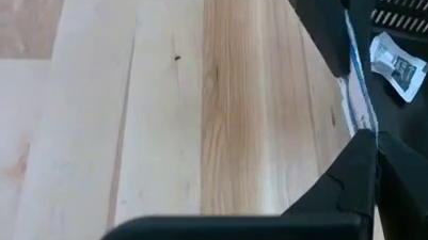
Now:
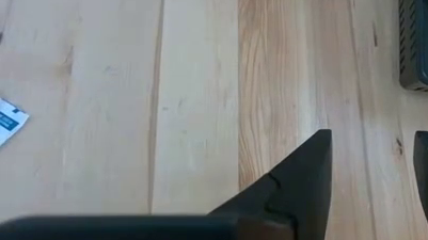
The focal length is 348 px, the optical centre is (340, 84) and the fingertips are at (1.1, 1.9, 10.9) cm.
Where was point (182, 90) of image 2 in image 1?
[143, 180]
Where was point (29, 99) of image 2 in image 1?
out of view
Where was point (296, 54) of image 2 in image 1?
[257, 138]
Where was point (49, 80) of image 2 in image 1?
[0, 182]
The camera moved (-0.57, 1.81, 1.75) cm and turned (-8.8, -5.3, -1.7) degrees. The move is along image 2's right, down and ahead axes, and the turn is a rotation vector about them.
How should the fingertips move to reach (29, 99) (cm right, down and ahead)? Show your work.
Match in image 1: out of view, so can't triangulate
Estimated depth ~ 17.7 cm
Right of the camera ~ -16.0 cm
Down from the camera ~ 0.8 cm
From the fingertips = (right, down, depth) - fingertips = (-16.0, 0.8, 17.7) - (1.1, 1.9, 10.9) = (-17.1, -1.1, 6.8) cm
Would closing now pinch that exact spot? no
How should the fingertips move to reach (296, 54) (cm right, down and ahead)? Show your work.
Match in image 1: (257, 138)
Lens distortion: small
Corrected for the turn = (257, 138) rotated by (8.8, 5.3, 1.7) degrees = (290, 82)
Disparity in y = 82 - 54 = 28 px
Pixels from centre = 82 - 84 = -2 px
Depth = (focal length * move down - pixels from centre * move ahead) / disparity = (348 * 1.81 - (-2) * 1.75) / 28 = (629.88 - (-3.5)) / 28 = 633.38 / 28 = 22.6 cm
Right of the camera = (x - centre x) * depth / focal length = (296 - 340) * 22.6 / 348 = -2.9 cm
Down from the camera = (y - centre y) * depth / focal length = (54 - 84) * 22.6 / 348 = -1.9 cm
From the fingertips = (right, down, depth) - fingertips = (-2.9, -1.9, 22.6) - (1.1, 1.9, 10.9) = (-4.0, -3.8, 11.7) cm
Would closing now pinch that exact spot? no
